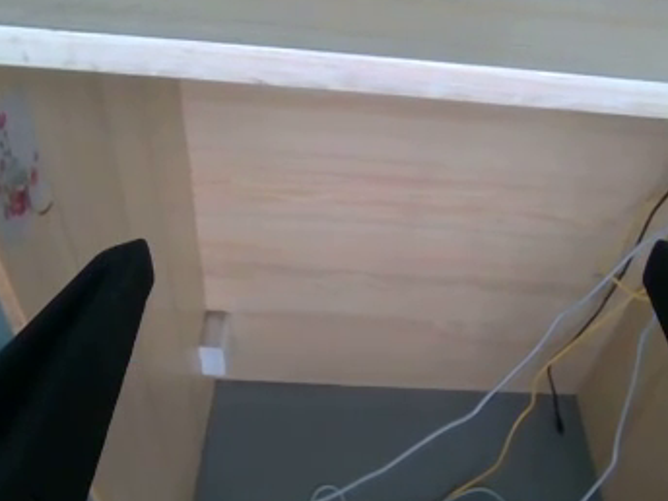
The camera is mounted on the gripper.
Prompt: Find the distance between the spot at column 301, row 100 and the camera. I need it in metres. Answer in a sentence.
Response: Its depth is about 0.853 meters.

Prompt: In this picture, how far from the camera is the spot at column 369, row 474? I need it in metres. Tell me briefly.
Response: Maybe 1.144 meters.

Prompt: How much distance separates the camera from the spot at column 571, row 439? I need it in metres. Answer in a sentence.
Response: I'd estimate 1.205 meters.

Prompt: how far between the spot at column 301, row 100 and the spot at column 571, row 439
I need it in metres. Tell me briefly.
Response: Roughly 0.822 meters in a straight line.

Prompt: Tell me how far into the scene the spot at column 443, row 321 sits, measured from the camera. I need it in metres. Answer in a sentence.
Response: It's 1.138 meters away.

